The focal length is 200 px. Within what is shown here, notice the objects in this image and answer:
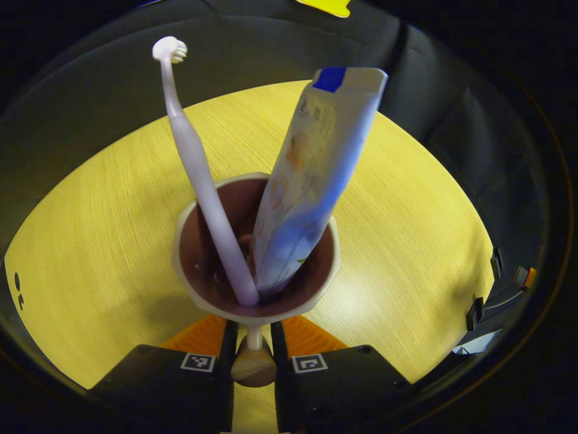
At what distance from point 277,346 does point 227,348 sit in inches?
1.11

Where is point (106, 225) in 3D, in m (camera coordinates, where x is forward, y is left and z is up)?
(0.158, 0.221, -0.011)

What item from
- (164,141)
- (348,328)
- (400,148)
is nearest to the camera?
(348,328)

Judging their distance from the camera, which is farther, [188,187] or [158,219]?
[188,187]

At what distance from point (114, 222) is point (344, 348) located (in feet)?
0.875

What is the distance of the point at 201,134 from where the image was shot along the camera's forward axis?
0.779ft

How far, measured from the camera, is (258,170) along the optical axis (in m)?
0.225

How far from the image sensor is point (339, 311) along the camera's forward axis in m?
0.174

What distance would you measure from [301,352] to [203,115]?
1.182ft

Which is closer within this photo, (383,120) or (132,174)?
(132,174)

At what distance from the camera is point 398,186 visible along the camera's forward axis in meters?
0.262

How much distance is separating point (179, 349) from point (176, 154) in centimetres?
25.4

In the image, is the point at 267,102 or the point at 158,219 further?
the point at 267,102

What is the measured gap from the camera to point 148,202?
18.4 cm

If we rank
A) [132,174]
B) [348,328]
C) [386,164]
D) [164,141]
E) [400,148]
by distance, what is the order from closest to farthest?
1. [348,328]
2. [132,174]
3. [164,141]
4. [386,164]
5. [400,148]

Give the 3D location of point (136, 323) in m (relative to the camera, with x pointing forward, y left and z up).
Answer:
(0.124, 0.154, -0.129)

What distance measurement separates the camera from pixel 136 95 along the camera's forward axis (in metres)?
0.162

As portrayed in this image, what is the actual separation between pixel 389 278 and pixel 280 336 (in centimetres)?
16.1

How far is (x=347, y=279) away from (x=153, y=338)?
219 millimetres

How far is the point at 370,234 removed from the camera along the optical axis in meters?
0.217

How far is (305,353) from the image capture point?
2.98 inches

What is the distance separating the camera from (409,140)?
1.105ft

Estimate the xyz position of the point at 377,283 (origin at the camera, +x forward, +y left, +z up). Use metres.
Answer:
(0.193, -0.104, -0.083)
